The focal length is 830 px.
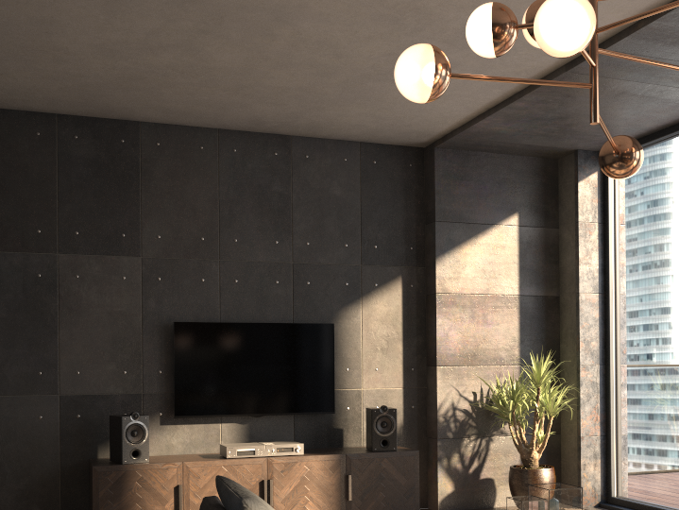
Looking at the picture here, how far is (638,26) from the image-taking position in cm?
465

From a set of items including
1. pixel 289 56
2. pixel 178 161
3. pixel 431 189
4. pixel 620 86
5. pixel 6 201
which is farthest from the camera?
pixel 431 189

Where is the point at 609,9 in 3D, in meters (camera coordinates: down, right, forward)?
(-1.27, 1.41, 4.52)

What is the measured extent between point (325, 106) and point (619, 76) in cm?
200

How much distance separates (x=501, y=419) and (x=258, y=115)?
316 cm

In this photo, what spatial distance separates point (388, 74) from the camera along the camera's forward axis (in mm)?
5473

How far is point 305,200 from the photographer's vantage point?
22.4 ft

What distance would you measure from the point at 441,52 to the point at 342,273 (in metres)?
4.08

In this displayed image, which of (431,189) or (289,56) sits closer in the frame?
(289,56)

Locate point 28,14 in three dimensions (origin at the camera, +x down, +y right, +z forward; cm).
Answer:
(-124, -162, 460)

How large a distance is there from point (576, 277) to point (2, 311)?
4.50 m

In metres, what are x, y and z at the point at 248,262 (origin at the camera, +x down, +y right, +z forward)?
(0.06, -0.71, 6.59)

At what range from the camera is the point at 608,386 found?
22.6 ft

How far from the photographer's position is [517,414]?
21.6 feet

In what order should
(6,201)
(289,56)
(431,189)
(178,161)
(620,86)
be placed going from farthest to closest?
(431,189)
(178,161)
(6,201)
(620,86)
(289,56)

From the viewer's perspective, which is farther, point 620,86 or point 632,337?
point 632,337

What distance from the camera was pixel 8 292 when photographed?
19.7 ft

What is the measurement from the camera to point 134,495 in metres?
5.58

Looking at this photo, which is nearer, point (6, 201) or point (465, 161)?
point (6, 201)

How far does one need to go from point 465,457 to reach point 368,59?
3.35 meters

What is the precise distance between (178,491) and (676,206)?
13.9 ft

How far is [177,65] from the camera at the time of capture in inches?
210

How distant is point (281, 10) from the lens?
4548 millimetres
